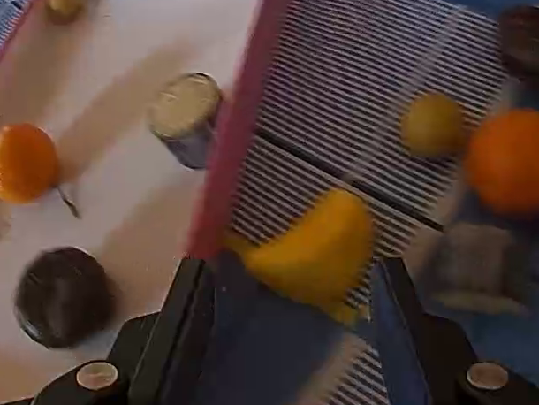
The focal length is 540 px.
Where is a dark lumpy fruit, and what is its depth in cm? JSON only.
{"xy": [64, 301], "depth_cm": 20.3}
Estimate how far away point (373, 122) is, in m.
0.238
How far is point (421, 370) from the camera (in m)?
0.080
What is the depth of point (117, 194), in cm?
25.7
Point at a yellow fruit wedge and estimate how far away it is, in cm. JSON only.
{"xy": [319, 257], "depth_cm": 18.5}
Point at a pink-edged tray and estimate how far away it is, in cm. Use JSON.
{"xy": [196, 2], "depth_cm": 31.7}
